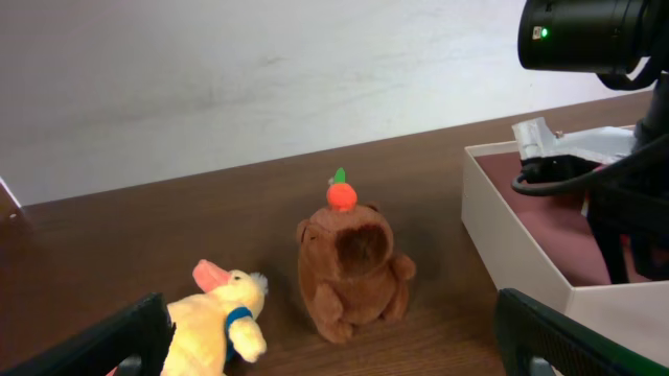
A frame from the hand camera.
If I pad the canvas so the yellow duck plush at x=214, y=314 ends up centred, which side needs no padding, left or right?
Right
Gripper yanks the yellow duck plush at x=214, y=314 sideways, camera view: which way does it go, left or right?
Right
